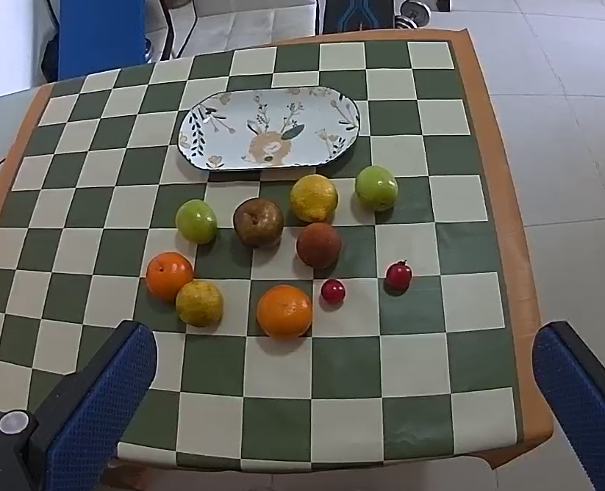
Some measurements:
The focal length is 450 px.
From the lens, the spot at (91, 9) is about 1126 mm away.
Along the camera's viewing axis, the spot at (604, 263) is 1240 mm out.
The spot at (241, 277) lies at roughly 585 mm from the camera.
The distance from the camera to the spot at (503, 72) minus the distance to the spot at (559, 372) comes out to 1558 mm.
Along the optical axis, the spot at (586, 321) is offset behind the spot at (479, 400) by 692 mm.
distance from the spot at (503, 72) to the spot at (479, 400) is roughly 1611 mm
